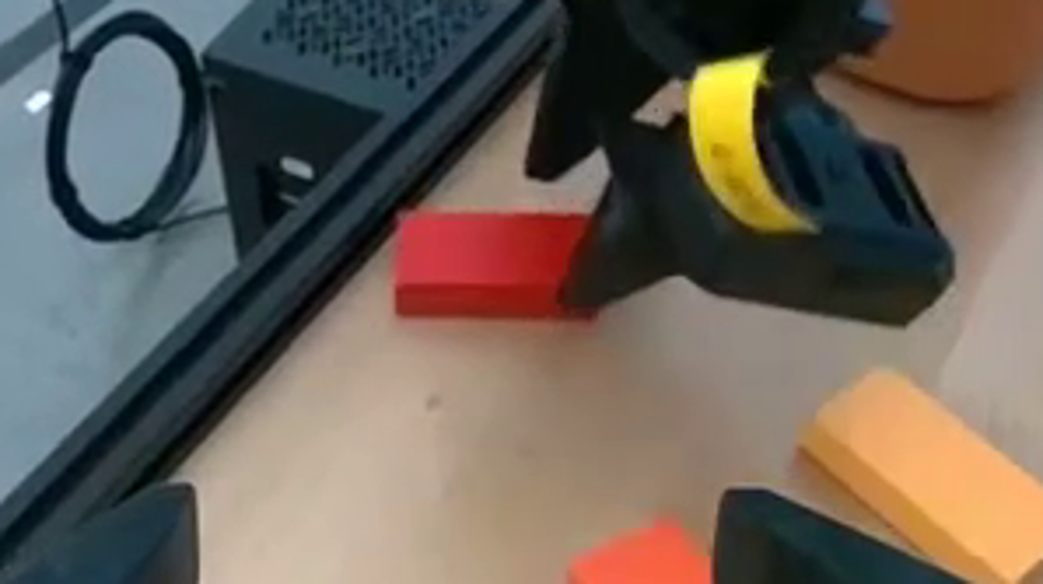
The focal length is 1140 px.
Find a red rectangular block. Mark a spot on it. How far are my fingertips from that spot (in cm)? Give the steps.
Where the fingertips would meet: at (460, 555), depth ≈ 11.0 cm
Red rectangular block: at (481, 264), depth ≈ 32.5 cm
Ahead = object depth − fingertip depth = 32.5 − 11.0 = 21.5 cm
Right of the fingertips ≈ 2.6 cm
Down from the fingertips ≈ -4.6 cm
Total distance = √(ahead² + right² + down²) = √(21.5² + 2.6² + (-4.6)²) = 22.1 cm
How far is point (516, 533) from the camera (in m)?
0.288
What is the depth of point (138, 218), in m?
1.437
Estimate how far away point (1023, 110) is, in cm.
38.0
